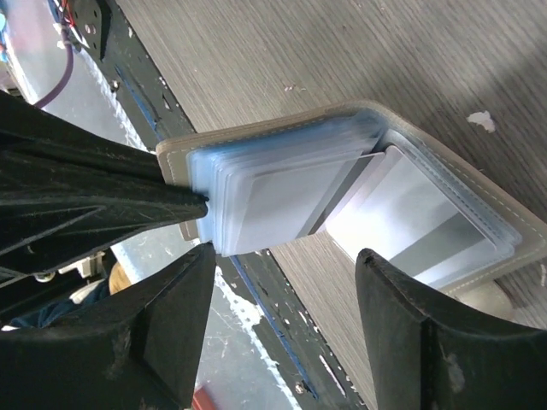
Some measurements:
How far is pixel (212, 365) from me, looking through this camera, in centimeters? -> 54.5 centimeters
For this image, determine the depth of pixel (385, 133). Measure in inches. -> 5.2 inches
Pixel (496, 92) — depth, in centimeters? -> 12.6 centimeters
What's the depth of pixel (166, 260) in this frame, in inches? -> 20.0 inches
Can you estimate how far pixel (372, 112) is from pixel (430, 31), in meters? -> 0.039 meters
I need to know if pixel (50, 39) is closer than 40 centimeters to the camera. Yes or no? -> no
